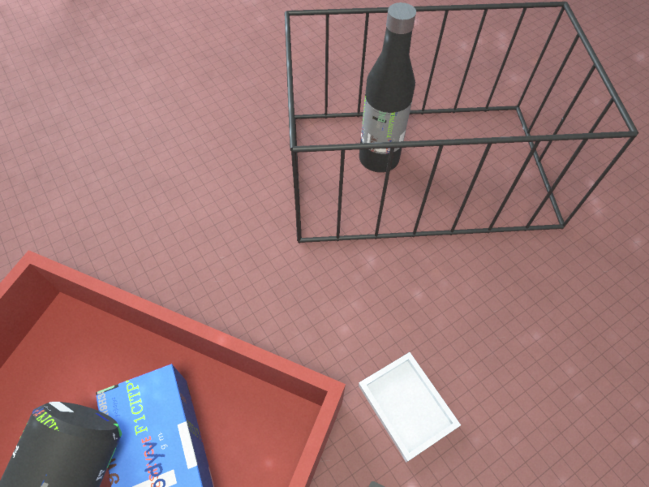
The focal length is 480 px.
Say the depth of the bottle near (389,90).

About 22.6 in

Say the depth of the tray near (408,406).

About 20.7 in

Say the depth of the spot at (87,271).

About 24.1 in

